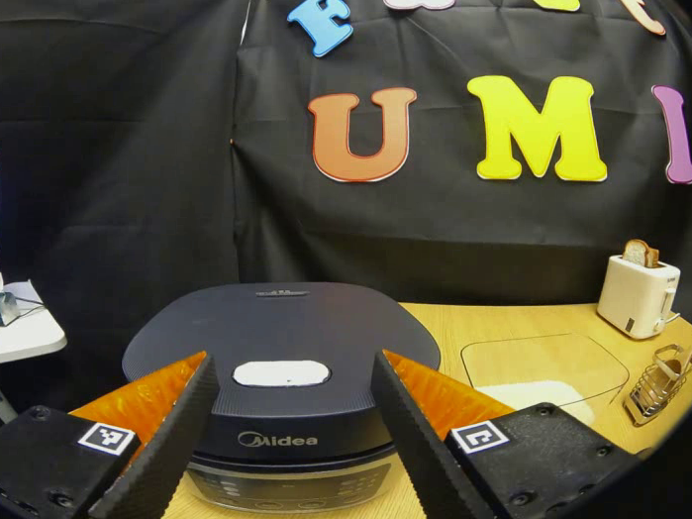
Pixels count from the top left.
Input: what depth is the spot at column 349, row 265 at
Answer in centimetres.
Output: approx. 84 centimetres
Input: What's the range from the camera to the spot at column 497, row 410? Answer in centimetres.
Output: approx. 9 centimetres
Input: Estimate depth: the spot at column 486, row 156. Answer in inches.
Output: approx. 25 inches
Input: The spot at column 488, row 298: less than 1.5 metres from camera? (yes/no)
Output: yes
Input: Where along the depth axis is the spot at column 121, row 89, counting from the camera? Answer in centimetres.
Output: approx. 60 centimetres
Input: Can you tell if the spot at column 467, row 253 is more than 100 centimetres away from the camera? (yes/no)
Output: no
